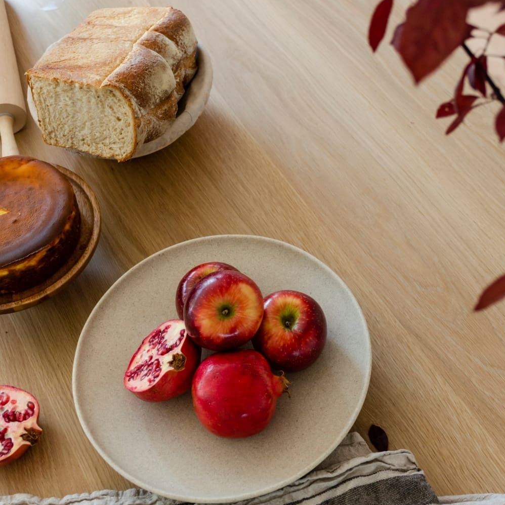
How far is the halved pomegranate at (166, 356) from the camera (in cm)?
71.1
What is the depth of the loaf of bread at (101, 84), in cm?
91.2
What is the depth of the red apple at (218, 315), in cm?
69.3
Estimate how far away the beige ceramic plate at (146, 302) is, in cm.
71.9
